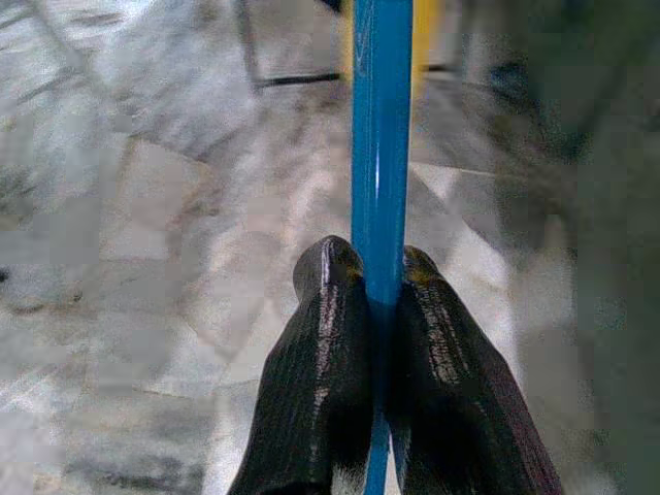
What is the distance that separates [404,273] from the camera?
0.077m

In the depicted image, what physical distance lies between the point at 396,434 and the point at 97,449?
2.859ft

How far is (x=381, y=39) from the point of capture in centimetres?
6.7

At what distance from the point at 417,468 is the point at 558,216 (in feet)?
3.159

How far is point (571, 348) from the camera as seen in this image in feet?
2.630

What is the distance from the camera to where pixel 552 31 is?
854 mm

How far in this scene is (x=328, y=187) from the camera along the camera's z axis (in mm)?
965

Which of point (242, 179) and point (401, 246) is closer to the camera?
point (401, 246)

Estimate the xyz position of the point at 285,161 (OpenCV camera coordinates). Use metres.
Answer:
(-0.104, -0.199, 1.009)

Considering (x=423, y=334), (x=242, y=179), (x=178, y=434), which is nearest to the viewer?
(x=423, y=334)

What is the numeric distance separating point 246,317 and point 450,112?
693mm

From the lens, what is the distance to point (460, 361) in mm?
61

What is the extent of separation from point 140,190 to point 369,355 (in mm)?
1054

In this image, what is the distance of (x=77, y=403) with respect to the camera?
793 millimetres

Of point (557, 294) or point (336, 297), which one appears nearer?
point (336, 297)

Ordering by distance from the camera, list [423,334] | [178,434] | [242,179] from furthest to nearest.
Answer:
1. [242,179]
2. [178,434]
3. [423,334]

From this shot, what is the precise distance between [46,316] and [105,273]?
0.459ft

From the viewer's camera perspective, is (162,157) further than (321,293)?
Yes

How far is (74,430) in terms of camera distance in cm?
77.0

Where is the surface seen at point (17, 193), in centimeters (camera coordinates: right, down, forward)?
(-76.3, -12.5, 102.6)

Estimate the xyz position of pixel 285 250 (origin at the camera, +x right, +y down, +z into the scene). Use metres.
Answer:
(-0.093, 0.013, 0.900)

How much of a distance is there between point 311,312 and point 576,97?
3.114 ft

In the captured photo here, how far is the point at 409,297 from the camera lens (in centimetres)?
7.2
